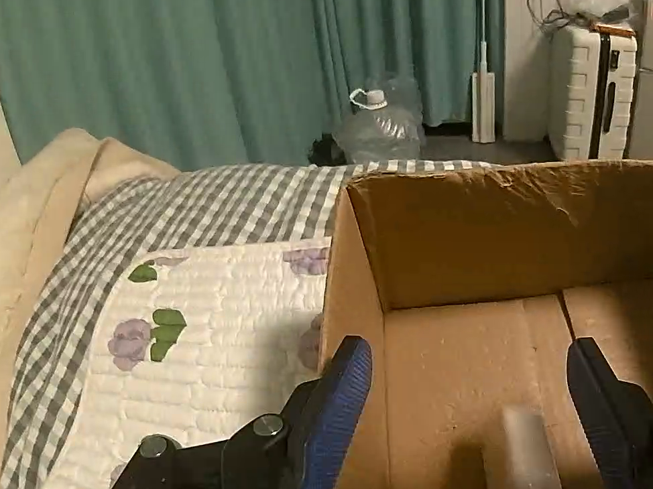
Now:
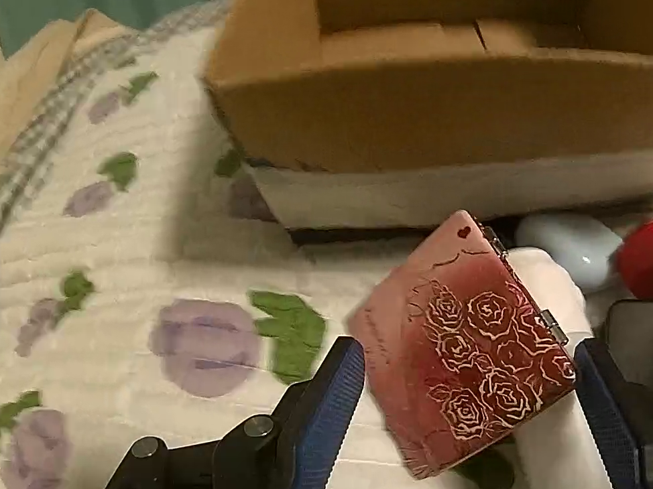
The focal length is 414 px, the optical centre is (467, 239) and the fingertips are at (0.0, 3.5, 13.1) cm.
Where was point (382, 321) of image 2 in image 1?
out of view
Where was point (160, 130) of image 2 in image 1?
[205, 419]
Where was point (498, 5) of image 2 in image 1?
[585, 273]
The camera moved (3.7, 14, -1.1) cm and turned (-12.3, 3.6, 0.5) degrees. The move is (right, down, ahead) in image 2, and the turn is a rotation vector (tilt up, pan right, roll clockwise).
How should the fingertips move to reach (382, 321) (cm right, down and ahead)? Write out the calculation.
In image 1: out of view, so can't triangulate
Estimated depth: about 14.4 cm
Right of the camera = (x - centre x) * depth / focal length = (382 - 467) * 14.4 / 414 = -3.0 cm
Down from the camera = (y - centre y) * depth / focal length = (321 - 239) * 14.4 / 414 = 2.9 cm
From the fingertips = (right, down, depth) - fingertips = (-3.0, 2.9, 14.4) - (0.0, 3.5, 13.1) = (-3.0, -0.6, 1.3) cm
If I closed now, would that point be between the fingertips? maybe
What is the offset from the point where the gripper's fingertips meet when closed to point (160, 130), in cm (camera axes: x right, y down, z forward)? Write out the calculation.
In image 1: (205, 419)
Lens distortion: too large to triangulate
Estimated depth: about 21.4 cm
Right of the camera: about -20.6 cm
Down from the camera: about -7.3 cm
From the fingertips = (right, down, depth) - fingertips = (-20.6, -7.3, 21.4) - (0.0, 3.5, 13.1) = (-20.6, -10.8, 8.3) cm
If I closed now, would that point be between the fingertips? no
